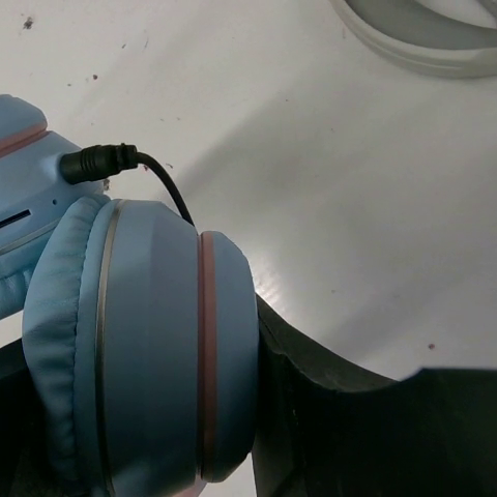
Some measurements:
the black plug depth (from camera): 115 mm
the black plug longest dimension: 23 mm
